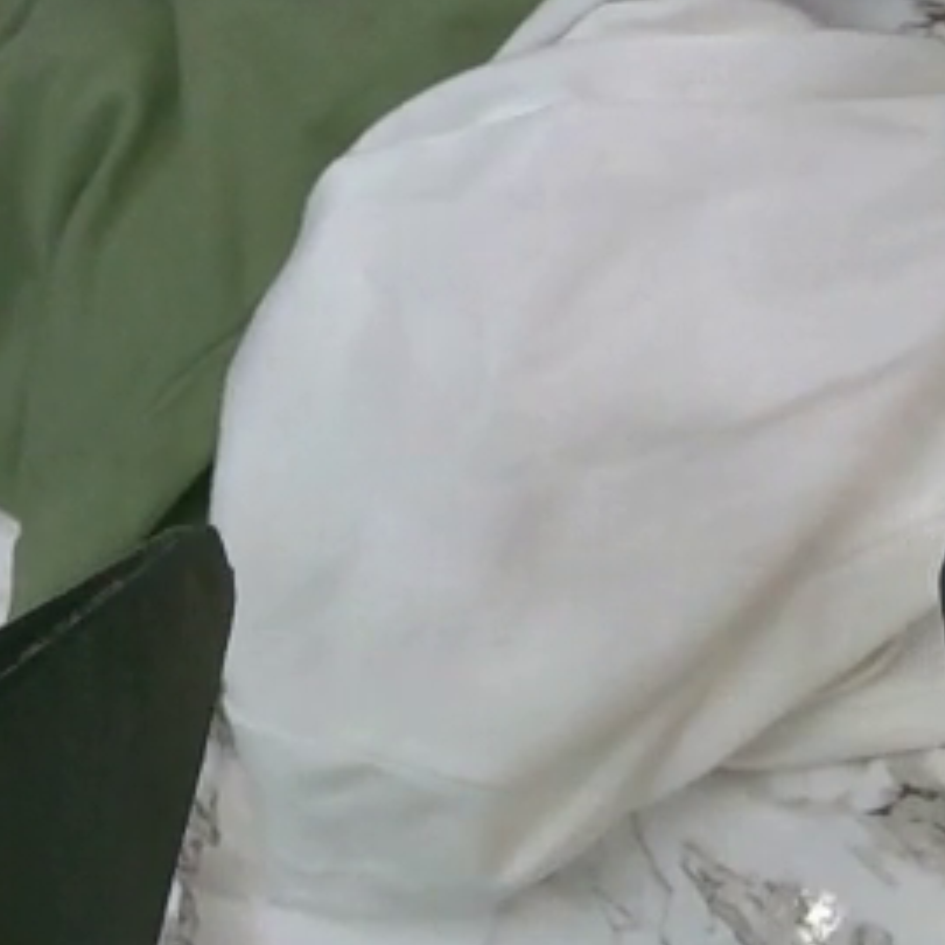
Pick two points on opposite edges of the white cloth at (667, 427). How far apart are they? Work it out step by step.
True size: about 16.9 cm
Edge pixels: (528, 22), (782, 760)
Size in pixels = sqrt((782 - 528)^2 + (760 - 22)^2) = 780 px
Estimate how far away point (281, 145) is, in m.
0.30
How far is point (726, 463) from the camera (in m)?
0.27
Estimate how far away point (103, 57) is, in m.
0.32
